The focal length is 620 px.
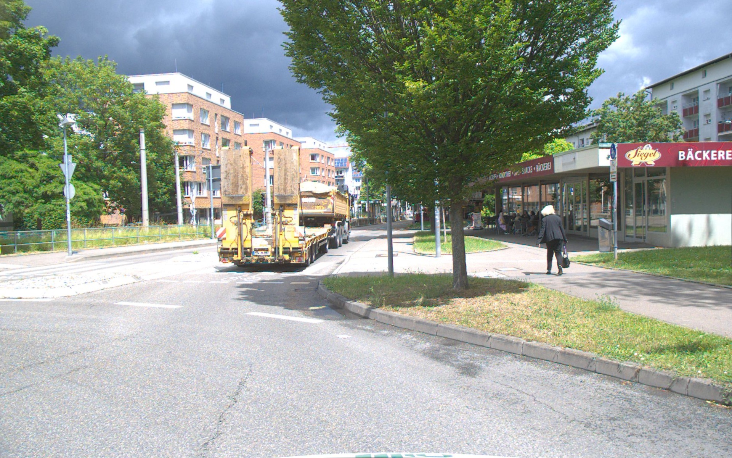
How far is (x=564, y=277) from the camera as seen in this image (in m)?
13.6

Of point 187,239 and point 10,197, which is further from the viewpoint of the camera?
point 10,197

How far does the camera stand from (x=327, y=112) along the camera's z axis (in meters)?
10.5

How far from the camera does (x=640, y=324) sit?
779 cm

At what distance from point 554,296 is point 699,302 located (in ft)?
7.46

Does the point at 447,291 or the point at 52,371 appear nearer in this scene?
the point at 52,371

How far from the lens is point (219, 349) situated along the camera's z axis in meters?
7.86

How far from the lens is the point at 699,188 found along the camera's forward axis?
21.0 metres

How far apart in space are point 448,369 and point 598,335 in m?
1.98

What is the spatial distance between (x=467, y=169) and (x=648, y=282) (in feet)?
15.8

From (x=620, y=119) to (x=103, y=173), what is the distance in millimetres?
48621

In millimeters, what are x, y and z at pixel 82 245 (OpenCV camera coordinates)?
(-13402, 903, 28531)

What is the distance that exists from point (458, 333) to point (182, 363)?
346 cm

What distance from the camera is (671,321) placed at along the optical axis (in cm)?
806

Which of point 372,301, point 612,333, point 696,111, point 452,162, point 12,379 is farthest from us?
point 696,111

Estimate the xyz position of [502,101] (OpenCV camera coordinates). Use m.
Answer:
(2.13, -1.93, 10.08)

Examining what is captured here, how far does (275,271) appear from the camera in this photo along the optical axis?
18525 mm

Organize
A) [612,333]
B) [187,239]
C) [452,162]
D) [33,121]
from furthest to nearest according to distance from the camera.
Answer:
[187,239], [33,121], [452,162], [612,333]

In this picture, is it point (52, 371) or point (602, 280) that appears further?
point (602, 280)

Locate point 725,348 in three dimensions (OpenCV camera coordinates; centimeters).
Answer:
(364, 121, 633)

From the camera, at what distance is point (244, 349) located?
7.76m

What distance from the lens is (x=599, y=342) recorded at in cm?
697

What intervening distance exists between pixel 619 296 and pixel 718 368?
3506 mm
